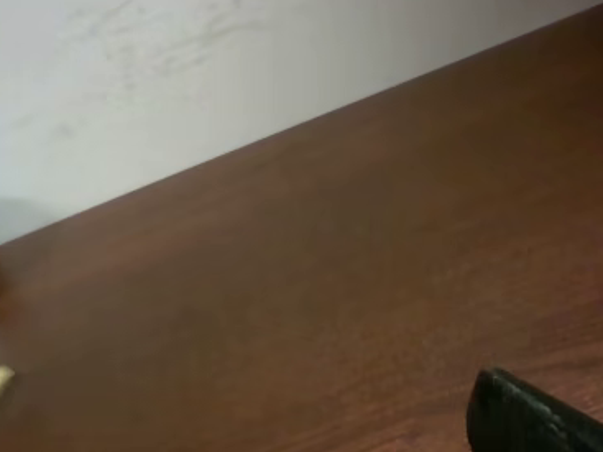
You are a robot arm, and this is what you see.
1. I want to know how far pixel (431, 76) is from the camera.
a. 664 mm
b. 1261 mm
a. 664 mm
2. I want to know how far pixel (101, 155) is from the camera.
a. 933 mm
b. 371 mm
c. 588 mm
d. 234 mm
c. 588 mm
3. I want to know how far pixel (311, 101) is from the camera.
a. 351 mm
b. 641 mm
b. 641 mm
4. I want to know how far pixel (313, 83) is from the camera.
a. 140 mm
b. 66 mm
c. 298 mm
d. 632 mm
d. 632 mm
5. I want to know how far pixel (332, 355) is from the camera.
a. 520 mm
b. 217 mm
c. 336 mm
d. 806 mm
c. 336 mm
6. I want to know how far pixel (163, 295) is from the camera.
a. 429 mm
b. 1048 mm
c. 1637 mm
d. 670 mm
a. 429 mm
